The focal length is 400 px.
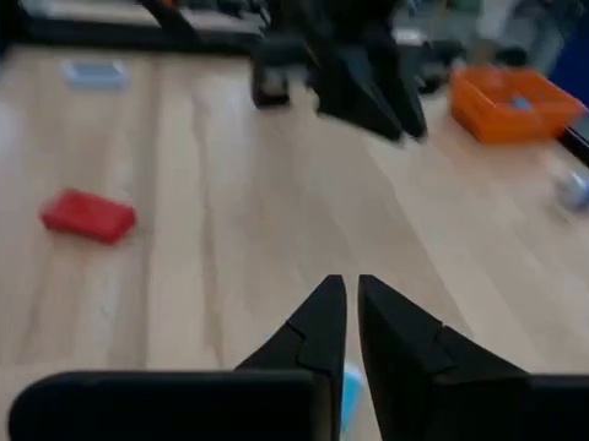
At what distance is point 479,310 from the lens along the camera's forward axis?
31.5cm

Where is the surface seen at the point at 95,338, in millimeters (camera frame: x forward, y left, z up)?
(260, 128, -76)

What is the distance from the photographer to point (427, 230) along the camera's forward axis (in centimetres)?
37.7

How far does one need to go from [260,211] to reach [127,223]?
113mm

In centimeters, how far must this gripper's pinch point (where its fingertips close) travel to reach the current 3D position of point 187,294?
21.0

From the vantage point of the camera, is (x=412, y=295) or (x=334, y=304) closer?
(x=334, y=304)

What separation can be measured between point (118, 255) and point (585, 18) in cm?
339.3

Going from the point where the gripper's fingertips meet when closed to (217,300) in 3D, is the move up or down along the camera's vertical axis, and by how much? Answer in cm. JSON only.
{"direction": "down", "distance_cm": 4.0}

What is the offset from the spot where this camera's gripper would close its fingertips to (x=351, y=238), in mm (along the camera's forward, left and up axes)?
(249, -36, 3)

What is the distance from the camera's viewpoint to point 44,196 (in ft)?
1.134

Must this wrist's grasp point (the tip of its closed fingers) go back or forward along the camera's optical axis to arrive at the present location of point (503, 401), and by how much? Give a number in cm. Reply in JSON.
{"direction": "back", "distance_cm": 7.1}

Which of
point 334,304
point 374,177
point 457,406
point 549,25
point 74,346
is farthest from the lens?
point 549,25

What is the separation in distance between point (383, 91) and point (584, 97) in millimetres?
3129

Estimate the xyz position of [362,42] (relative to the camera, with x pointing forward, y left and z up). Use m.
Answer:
(0.309, -0.053, 0.140)

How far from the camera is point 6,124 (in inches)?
16.21

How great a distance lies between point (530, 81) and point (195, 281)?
1.877ft

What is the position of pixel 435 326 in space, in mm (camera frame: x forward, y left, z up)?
(73, -26, -20)

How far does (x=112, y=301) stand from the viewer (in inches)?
11.07

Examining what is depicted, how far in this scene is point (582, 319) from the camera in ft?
1.053

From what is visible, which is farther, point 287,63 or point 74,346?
point 287,63

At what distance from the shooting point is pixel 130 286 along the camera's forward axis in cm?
29.2

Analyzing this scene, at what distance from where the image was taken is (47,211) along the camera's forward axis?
1.031 feet

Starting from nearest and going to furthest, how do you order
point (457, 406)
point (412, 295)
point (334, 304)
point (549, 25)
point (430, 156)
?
point (457, 406) < point (334, 304) < point (412, 295) < point (430, 156) < point (549, 25)

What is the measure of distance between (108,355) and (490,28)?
25.43 inches

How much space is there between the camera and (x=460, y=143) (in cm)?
50.8

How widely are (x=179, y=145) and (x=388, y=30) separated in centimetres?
23.5

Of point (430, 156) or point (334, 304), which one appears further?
point (430, 156)
